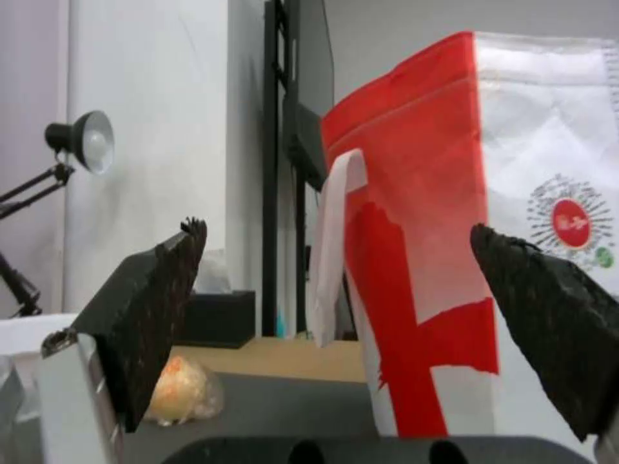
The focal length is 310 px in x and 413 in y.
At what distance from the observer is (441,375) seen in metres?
0.20

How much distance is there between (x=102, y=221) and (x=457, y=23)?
2.98 metres

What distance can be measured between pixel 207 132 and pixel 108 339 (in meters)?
0.92

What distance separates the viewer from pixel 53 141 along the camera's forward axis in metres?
0.80

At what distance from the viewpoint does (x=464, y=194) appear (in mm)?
198

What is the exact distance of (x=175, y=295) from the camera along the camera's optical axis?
3.80 inches

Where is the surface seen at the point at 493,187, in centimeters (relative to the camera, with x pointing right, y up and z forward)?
(11.2, 2.0, 19.3)

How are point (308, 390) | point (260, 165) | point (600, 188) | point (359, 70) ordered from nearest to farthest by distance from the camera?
point (600, 188) < point (308, 390) < point (260, 165) < point (359, 70)

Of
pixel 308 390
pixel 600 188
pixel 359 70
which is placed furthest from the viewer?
pixel 359 70

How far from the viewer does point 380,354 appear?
9.52 inches

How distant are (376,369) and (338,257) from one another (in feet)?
0.24

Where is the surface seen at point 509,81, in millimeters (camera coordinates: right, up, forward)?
(128, 72, 203)

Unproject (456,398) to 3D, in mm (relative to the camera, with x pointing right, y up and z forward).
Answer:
(87, -77, 189)

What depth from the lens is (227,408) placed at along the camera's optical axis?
1.555 ft

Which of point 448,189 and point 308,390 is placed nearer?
point 448,189

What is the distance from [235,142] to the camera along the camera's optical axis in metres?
0.97

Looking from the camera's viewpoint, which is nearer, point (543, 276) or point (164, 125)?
point (543, 276)

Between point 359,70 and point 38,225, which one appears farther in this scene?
point 359,70

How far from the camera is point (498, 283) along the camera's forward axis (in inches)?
4.09

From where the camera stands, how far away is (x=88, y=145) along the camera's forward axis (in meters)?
0.79

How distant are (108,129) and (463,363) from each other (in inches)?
37.85

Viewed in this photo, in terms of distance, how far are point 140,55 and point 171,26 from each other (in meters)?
0.12

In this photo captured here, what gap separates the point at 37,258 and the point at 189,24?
0.71m
